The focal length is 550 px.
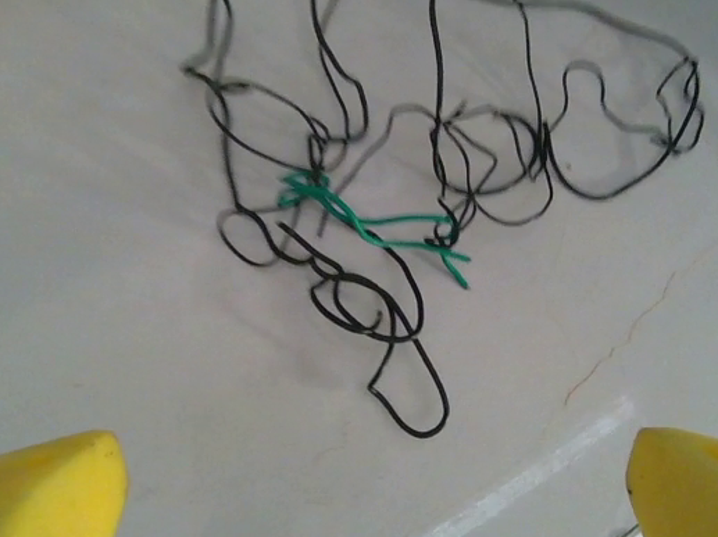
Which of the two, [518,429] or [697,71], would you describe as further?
[697,71]

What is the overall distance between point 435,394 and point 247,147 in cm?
14.5

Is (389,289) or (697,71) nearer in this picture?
(389,289)

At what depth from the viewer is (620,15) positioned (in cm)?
31.3

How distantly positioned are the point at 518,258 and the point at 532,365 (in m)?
0.05

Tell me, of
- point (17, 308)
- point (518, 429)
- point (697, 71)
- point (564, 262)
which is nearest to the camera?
point (17, 308)

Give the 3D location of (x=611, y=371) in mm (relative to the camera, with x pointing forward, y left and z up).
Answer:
(267, -124, -50)

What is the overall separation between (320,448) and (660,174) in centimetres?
23.1

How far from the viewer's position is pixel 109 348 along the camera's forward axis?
23.5cm

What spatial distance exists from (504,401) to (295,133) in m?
0.16

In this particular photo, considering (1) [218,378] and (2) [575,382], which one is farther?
(2) [575,382]

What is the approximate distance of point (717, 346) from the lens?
27.8 cm

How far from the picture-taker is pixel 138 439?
0.23 meters

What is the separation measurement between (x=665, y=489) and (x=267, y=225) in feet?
0.66

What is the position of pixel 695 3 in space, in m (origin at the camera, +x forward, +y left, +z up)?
(0.324, -0.206, 0.163)

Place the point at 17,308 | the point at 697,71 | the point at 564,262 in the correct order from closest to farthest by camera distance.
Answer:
the point at 17,308, the point at 564,262, the point at 697,71

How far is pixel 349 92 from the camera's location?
27.7 centimetres

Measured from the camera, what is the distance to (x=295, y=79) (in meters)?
0.27

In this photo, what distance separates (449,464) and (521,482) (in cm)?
3.5

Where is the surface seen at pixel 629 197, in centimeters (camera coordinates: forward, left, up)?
(28.9, -14.5, 3.8)

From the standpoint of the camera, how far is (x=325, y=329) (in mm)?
250

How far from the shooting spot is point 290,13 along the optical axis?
0.28 meters

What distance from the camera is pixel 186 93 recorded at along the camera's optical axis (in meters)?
0.26
